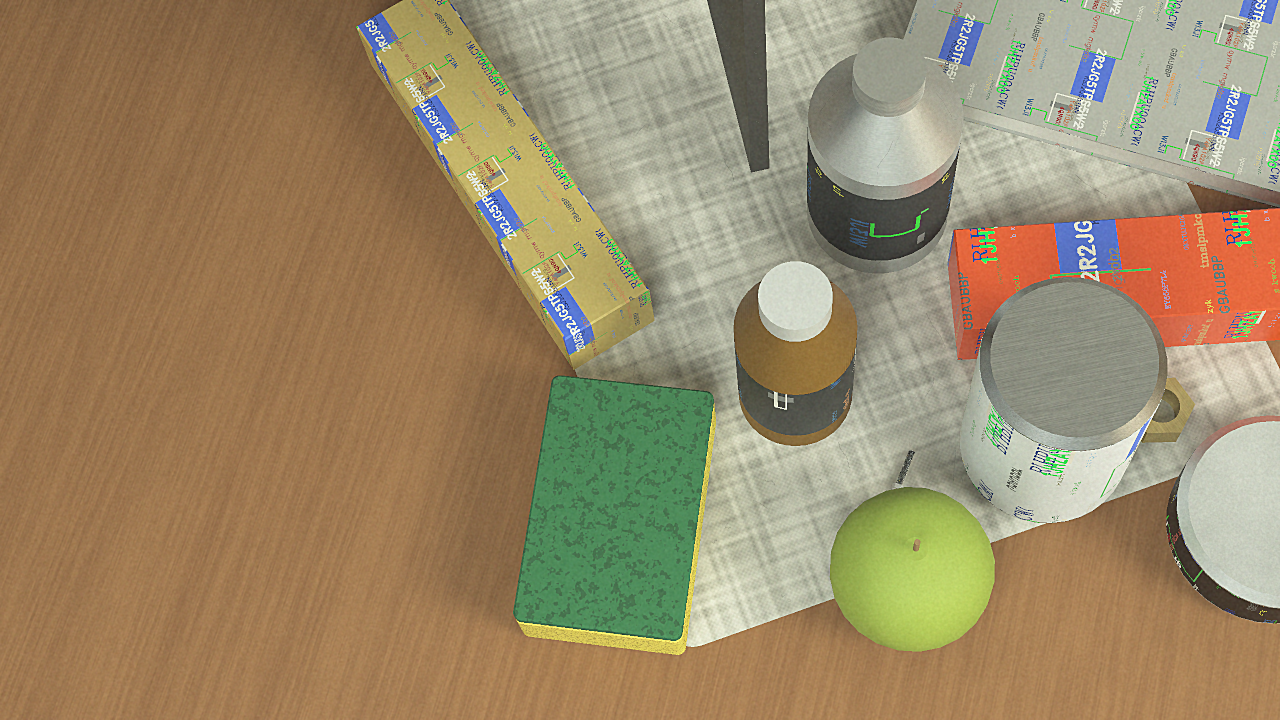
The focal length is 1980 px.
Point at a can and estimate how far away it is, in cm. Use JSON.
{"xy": [1060, 398], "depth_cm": 77.9}
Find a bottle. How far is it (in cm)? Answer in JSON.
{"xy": [795, 355], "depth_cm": 81.1}
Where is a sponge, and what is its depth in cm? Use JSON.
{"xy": [616, 515], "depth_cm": 85.5}
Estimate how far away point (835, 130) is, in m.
0.83
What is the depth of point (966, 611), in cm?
81.4
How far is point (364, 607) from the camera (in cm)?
88.4
